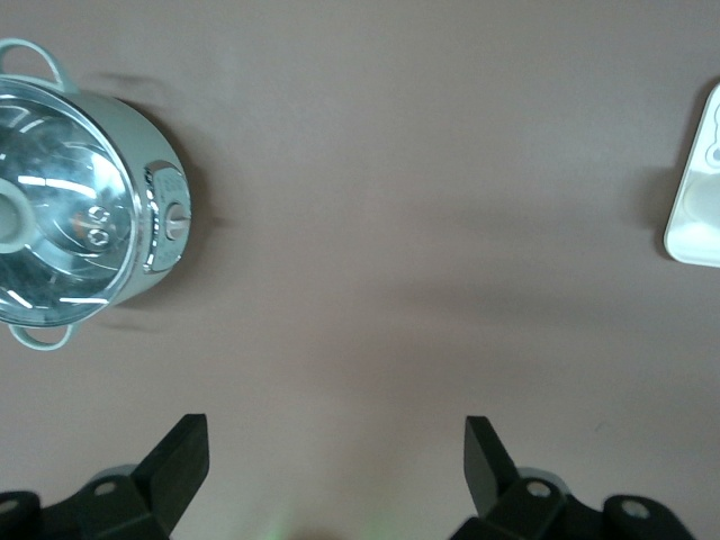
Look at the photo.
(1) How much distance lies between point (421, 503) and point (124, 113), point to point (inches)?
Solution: around 26 in
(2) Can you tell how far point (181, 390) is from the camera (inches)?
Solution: around 24 in
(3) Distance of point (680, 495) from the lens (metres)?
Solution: around 0.64 m
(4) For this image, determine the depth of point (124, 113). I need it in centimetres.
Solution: around 46 cm
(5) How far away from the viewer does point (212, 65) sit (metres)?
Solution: around 0.51 m
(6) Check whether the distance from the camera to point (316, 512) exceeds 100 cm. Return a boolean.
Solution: false
